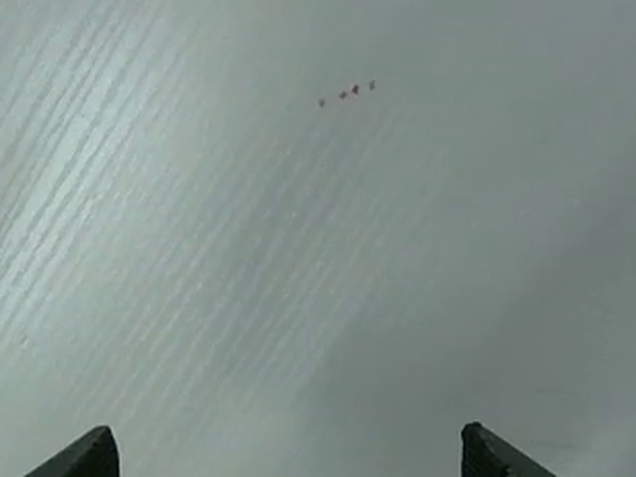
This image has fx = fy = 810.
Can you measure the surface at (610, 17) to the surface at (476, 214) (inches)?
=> 2.0 in.
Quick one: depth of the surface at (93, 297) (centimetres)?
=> 20.5 cm.
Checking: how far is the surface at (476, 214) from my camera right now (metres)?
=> 0.190 m.
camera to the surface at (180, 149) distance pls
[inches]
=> 7.8 in.
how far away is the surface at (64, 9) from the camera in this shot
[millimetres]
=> 197 mm.
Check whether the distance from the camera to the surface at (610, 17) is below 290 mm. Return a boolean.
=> True
